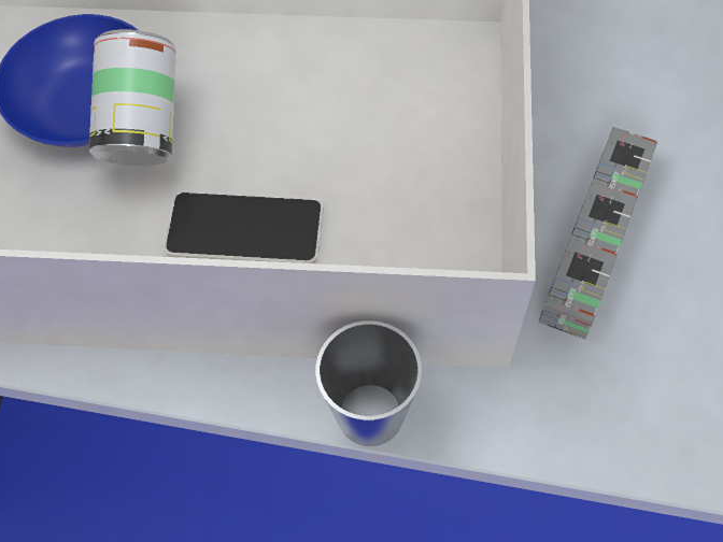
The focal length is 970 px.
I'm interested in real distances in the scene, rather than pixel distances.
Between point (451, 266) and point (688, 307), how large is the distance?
216mm

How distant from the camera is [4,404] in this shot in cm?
165.2

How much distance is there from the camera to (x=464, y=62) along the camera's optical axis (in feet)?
3.294

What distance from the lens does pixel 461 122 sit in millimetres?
969

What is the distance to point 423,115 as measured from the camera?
974mm

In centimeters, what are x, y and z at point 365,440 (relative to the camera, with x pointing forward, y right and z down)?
(79.5, 0.3, 14.0)

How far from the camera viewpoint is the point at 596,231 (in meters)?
0.867

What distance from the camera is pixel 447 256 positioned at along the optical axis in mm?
899

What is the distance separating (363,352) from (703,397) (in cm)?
29.9

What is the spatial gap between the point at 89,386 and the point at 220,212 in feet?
0.659

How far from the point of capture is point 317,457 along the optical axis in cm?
159.8

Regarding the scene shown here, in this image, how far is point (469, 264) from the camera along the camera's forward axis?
2.936 feet

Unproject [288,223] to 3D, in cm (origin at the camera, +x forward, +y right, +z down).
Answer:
(91.0, -6.8, -4.5)

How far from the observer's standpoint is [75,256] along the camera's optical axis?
0.716m

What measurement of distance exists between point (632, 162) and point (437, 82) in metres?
0.218

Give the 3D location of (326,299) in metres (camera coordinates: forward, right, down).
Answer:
(0.749, -0.027, 0.022)

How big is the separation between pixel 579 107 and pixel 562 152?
59mm
